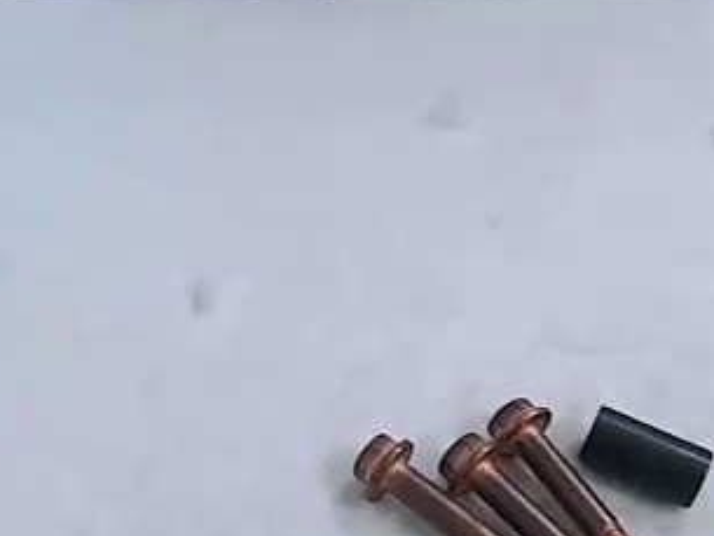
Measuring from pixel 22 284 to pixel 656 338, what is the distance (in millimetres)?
237

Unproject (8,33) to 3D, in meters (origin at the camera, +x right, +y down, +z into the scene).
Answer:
(-0.172, -0.115, 0.529)

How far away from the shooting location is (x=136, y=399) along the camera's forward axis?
0.356 metres

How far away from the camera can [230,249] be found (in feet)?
1.373

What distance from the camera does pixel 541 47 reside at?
0.531 metres

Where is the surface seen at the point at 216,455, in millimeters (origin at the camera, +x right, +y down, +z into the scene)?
(-46, 62, 342)

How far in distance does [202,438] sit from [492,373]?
10.6 centimetres

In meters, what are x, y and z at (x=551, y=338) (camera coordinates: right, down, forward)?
(0.071, 0.026, 0.391)

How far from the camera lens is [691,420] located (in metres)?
0.364

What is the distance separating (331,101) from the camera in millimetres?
494

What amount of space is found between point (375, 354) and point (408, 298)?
3.2 cm

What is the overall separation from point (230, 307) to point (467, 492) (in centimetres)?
11.9

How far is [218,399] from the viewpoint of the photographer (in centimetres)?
36.0

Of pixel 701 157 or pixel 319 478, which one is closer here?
pixel 319 478

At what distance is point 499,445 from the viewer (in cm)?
33.5

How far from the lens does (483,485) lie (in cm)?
32.5

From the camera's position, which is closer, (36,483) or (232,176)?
(36,483)

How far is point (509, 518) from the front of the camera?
32.0 centimetres

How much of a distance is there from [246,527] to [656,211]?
224mm

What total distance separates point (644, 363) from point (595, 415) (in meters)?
0.033
